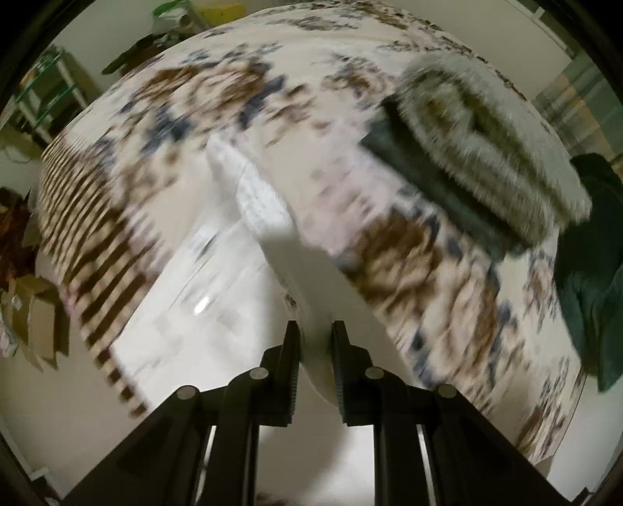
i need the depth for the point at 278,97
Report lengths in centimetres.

27.4 cm.

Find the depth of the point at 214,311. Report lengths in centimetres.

19.3 cm.

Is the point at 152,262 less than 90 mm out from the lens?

No.

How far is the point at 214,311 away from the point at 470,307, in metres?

0.293 m.

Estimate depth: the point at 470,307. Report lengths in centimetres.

25.3 cm.

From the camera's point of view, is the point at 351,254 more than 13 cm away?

Yes.

